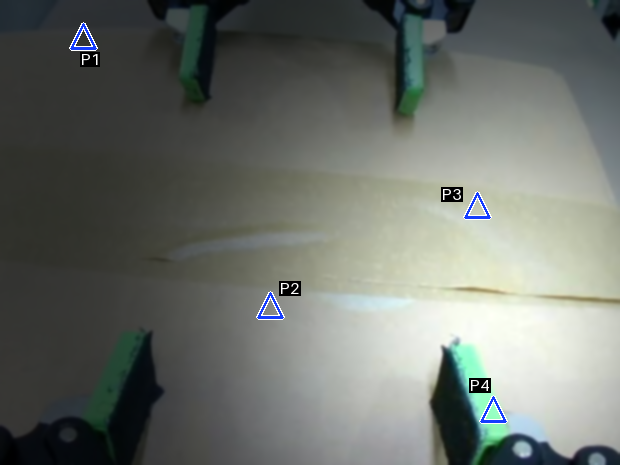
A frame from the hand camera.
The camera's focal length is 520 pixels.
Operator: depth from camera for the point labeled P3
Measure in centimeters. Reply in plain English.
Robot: Around 18 cm.
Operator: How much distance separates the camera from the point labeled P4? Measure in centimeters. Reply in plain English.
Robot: Maybe 11 cm.
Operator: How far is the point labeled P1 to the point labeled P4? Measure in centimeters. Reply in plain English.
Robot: I get 25 cm.
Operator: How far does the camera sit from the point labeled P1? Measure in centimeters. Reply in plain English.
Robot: Maybe 24 cm.
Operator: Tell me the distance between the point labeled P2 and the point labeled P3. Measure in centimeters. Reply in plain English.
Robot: About 8 cm apart.
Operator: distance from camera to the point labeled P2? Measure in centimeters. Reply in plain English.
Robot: Roughly 16 cm.
